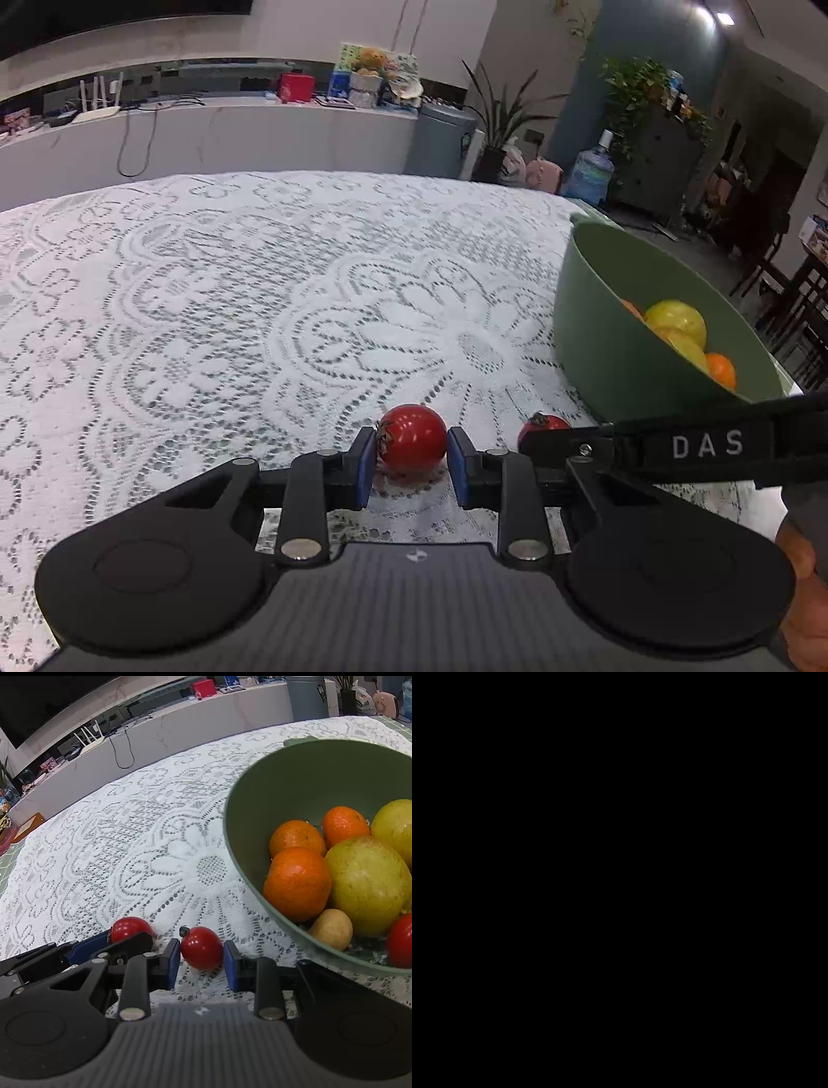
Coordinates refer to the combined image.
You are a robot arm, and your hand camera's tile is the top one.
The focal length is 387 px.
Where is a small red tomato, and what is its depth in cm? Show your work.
Position in the image: (412, 437)
Opposite edges: (412, 404), (412, 472)
Apparent size = 472 - 404 = 68 px
Physical size ≈ 2.7 cm
Distance = focal length * physical size / apparent size = 387 * 2.7 / 68 = 15.4 cm
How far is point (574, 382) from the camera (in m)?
0.228
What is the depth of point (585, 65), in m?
1.849
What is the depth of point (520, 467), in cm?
9.4
